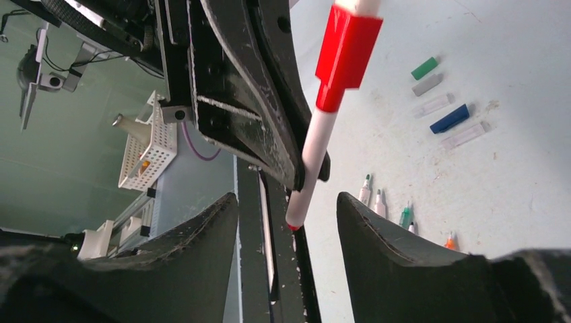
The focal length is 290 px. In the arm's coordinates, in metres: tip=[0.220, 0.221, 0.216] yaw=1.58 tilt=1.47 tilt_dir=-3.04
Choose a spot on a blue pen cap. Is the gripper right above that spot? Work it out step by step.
Blue pen cap: at (458, 114)
Going straight down, the gripper lands at: (436, 261)
Error right in the picture ≈ 0.064 m
Error up in the picture ≈ 0.141 m
Picture right, in the arm's axes = (cos(yaw), sin(yaw)) = (cos(1.58), sin(1.58)) = (-0.009, 1.000)
Picture up, in the arm's axes = (-sin(yaw), cos(yaw)) = (-1.000, -0.009)
Move = error right × picture right + error up × picture up = 0.064 × (-0.009, 1.000) + 0.141 × (-1.000, -0.009) = (-0.142, 0.063) m
Goal = tip + move = (0.220, 0.221) + (-0.142, 0.063) = (0.078, 0.284) m
Length of the move = √((-0.142)² + 0.063²) = 0.155 m
Lined up (within 0.02 m)? 0.155 ≥ 0.02, so no
